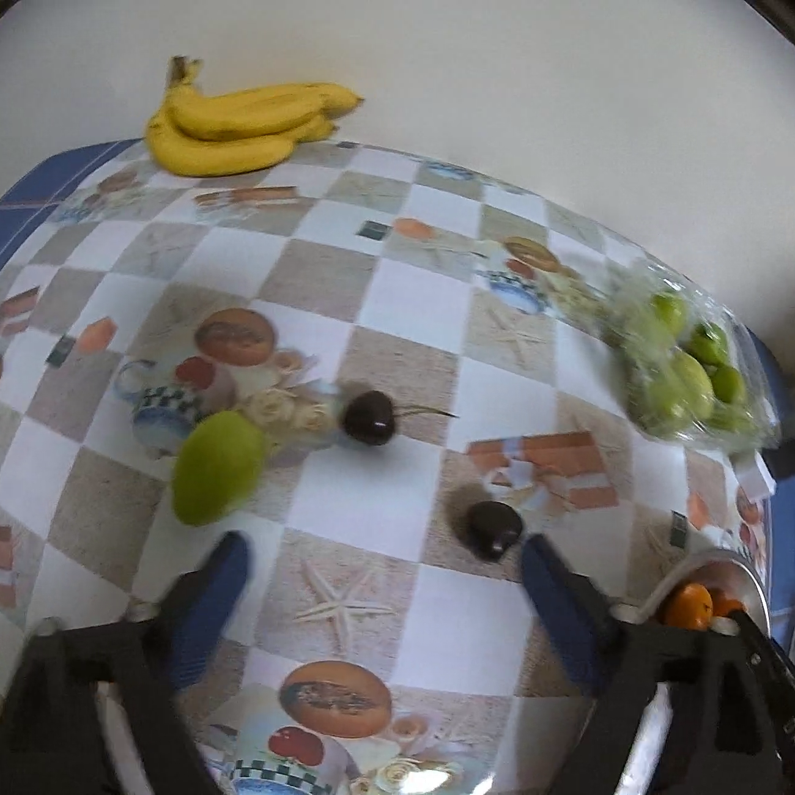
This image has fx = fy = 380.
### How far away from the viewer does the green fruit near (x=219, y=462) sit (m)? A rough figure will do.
The depth is 0.14 metres.

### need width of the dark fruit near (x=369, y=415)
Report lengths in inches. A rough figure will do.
Best guess: 1 inch.

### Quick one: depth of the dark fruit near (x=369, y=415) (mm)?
Approximately 177 millimetres.

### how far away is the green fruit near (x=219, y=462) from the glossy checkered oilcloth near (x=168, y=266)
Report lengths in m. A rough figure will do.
~0.17 metres

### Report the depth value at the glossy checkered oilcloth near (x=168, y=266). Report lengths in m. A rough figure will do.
Its depth is about 0.22 metres.

